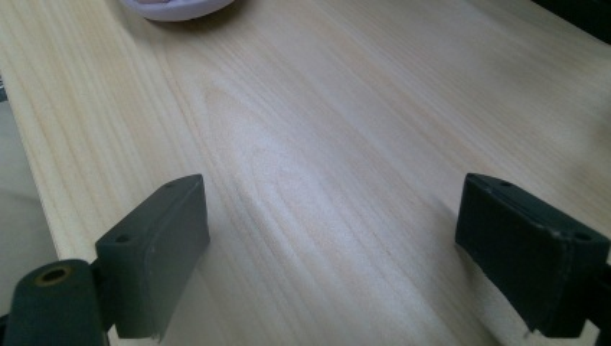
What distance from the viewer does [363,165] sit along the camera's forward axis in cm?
11.5

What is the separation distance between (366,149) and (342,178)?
0.016m

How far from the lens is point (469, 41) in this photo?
0.146 m

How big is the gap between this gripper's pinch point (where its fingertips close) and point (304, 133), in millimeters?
27

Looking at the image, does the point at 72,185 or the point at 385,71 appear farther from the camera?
the point at 385,71

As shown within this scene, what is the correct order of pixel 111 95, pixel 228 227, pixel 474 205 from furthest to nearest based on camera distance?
pixel 111 95, pixel 228 227, pixel 474 205

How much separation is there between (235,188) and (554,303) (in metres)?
0.092

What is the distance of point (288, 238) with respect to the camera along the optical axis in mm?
102

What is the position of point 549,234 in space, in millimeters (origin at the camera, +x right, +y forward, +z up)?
(49, 61, -12)

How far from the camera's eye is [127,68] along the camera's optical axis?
0.140 metres

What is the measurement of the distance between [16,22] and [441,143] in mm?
209

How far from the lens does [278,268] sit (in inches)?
3.85

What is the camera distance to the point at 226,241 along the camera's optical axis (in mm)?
102

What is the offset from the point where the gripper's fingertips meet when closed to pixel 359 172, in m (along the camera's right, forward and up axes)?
(0.011, 0.001, 0.009)

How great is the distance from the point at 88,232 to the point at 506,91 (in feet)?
0.554

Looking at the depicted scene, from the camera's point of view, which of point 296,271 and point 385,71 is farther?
point 385,71

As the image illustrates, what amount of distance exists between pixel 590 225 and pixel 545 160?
2.6 cm

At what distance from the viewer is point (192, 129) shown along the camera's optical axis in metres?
0.124

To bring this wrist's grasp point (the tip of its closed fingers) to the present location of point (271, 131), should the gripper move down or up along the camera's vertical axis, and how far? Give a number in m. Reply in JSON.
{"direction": "up", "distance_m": 0.024}

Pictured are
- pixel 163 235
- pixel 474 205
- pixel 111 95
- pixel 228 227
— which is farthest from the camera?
pixel 111 95

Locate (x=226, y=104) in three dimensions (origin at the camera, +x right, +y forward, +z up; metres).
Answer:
(-0.032, 0.130, 0.029)

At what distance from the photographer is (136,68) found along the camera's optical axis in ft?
0.460

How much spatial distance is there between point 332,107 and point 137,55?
0.309 ft

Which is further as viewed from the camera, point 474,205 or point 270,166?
point 270,166

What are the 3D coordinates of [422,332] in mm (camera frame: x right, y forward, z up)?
(34, 89, -45)

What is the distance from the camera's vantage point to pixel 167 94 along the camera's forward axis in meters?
0.133

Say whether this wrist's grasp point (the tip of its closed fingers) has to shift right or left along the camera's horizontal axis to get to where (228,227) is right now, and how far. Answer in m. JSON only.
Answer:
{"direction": "left", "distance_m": 0.034}
